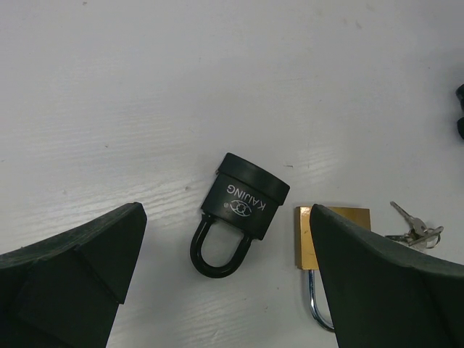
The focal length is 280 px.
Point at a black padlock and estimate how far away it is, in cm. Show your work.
Position in the image: (245, 196)
Edges: (202, 273), (260, 168)
Span in the image = sqrt((260 - 202)^2 + (273 - 168)^2) = 120 px
Actual span: about 8.8 cm
Distance = focal length * actual span / span in the image = 280 * 8.8 / 120 = 20.5 cm
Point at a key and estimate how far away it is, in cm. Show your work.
Position in the image: (417, 225)
Edges: (394, 201), (426, 234)
Span in the image = sqrt((426 - 394)^2 + (234 - 201)^2) = 46 px
Actual span: about 4.3 cm
Distance = focal length * actual span / span in the image = 280 * 4.3 / 46 = 26.2 cm
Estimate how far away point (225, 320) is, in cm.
21.4
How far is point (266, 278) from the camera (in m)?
0.227
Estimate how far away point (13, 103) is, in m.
0.210
